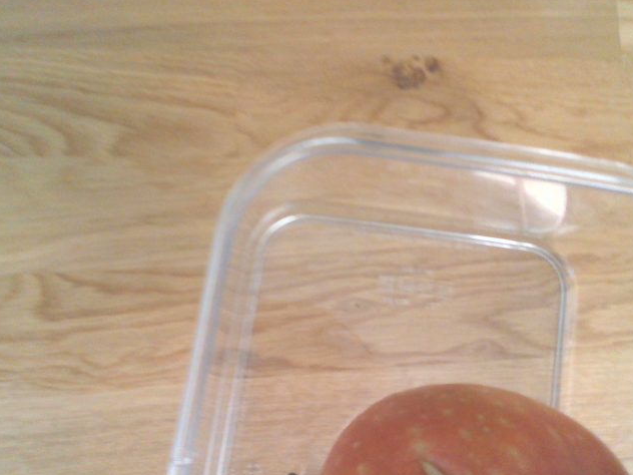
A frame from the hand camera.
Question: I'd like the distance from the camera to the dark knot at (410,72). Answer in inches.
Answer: approx. 11.8 in

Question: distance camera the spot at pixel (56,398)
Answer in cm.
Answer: approx. 25.9 cm

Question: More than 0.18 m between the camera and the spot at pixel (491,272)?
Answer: yes

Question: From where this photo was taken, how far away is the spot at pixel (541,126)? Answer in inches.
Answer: approx. 12.1 in

